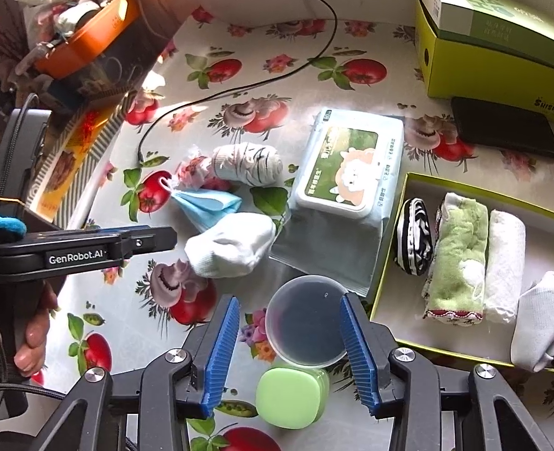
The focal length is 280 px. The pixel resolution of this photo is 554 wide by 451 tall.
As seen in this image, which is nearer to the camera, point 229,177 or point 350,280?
point 350,280

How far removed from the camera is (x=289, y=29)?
455 mm

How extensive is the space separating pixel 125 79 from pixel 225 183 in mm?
461

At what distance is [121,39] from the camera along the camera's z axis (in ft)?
1.518

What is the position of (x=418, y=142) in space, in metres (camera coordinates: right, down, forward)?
(0.167, -0.099, 0.293)

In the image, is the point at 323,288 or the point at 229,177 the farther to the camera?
the point at 229,177

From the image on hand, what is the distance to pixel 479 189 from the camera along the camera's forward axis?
0.715 feet

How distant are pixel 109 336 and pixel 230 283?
0.657ft

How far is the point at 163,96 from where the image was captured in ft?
1.473

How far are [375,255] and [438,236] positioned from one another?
7.2 centimetres

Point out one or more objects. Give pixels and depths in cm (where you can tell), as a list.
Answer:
- green box (503, 45)
- black wallet (505, 128): 25.6 cm
- striped sock roll (249, 164): 29.5 cm
- green case (292, 396): 17.8 cm
- rolled white sock (231, 243): 26.1 cm
- black cable (242, 88)

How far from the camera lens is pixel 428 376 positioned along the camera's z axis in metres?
0.064

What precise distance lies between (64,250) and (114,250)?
32mm

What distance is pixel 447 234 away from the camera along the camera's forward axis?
0.208m

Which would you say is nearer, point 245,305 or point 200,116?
point 245,305

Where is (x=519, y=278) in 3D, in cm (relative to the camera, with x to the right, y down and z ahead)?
(21.8, 4.8, 18.0)

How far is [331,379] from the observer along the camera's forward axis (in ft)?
0.745

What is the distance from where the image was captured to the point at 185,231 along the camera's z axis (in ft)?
1.099
